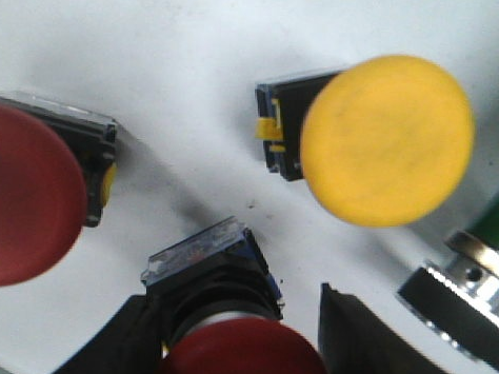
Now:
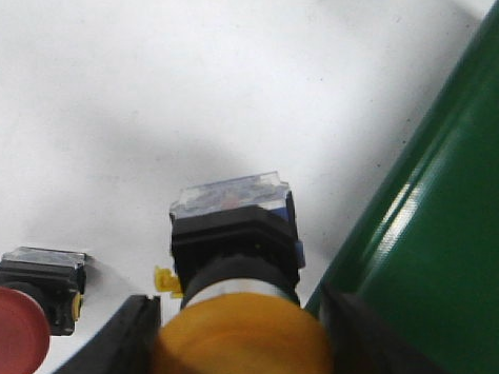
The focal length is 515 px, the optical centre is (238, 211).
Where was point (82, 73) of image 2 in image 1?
out of view
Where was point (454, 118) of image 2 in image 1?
out of view
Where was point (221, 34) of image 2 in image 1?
out of view
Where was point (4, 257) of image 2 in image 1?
out of view
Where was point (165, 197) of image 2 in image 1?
[244, 52]
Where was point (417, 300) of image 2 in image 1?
out of view
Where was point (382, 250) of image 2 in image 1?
out of view
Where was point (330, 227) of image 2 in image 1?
hidden
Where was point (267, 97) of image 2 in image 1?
out of view
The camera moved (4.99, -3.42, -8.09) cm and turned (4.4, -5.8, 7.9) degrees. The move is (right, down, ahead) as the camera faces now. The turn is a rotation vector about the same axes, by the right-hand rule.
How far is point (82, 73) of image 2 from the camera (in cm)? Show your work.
Match in image 1: out of view, so can't triangulate
Depth: about 24.5 cm
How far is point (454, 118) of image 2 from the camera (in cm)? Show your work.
Match in image 1: out of view, so can't triangulate
Depth: about 19.1 cm
